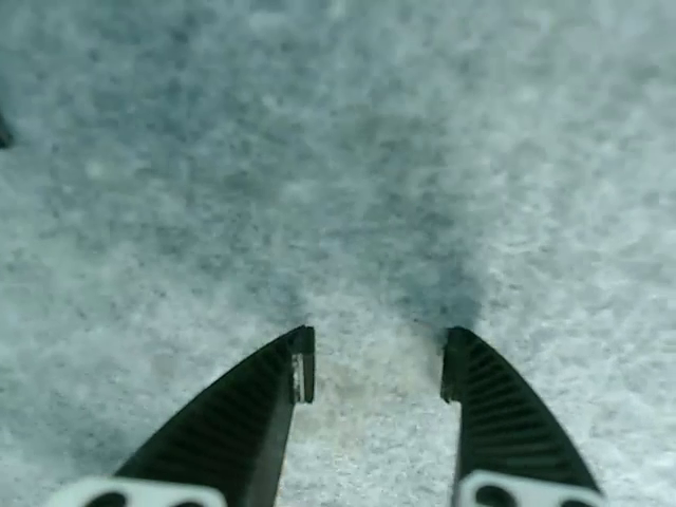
> Would you say the spot at pixel (639, 461) or the grey mat near (316, 158) is farther from the camera?
the spot at pixel (639, 461)
> How far from the camera would you say the spot at pixel (544, 260) is?
9.8 centimeters
> Could you estimate how far the spot at pixel (611, 99) is from the camera?
7.8 centimeters
> From the viewpoint of this shot, is the spot at pixel (143, 153) under 20 centimeters away? Answer yes or no.
yes
> Report the depth value at the spot at pixel (129, 431).
15.6 centimeters
> What's the distance from my viewpoint to the spot at pixel (225, 222)?
10.3 centimeters
> What's the range from the camera to the spot at pixel (124, 443)?
16.1 centimeters
